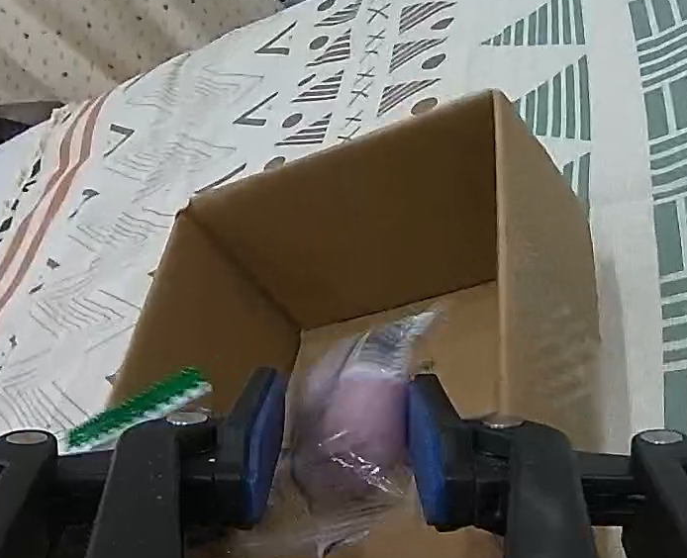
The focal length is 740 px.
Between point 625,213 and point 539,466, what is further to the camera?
point 625,213

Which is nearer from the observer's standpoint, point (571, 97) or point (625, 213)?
point (625, 213)

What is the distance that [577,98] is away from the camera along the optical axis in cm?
37.6

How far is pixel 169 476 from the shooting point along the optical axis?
0.268 ft

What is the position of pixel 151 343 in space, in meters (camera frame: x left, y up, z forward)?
(0.077, -0.027, 0.290)

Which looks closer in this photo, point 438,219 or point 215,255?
point 438,219

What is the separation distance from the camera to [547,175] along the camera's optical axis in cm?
25.8

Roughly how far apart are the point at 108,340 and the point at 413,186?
0.905 ft

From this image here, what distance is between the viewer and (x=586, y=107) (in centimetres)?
36.8

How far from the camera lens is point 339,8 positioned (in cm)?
59.4

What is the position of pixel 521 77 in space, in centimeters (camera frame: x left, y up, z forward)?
(-10.5, 11.7, 41.4)

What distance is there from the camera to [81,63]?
865 mm

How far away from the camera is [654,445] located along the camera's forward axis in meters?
0.089

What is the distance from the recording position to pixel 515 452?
92 millimetres

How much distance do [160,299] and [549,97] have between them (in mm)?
235

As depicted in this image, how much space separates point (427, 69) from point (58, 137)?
0.471 m

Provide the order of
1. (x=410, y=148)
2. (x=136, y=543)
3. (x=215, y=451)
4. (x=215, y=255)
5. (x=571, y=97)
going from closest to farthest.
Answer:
(x=136, y=543)
(x=215, y=451)
(x=410, y=148)
(x=215, y=255)
(x=571, y=97)

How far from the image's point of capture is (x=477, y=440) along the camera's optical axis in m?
0.102

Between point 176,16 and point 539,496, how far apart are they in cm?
90.4

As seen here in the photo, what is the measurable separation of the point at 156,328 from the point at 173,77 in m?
0.466

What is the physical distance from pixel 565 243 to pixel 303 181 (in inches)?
4.18

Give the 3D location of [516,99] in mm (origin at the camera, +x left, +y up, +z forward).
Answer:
(-98, 101, 404)

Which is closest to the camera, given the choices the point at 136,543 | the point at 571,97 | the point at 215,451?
the point at 136,543
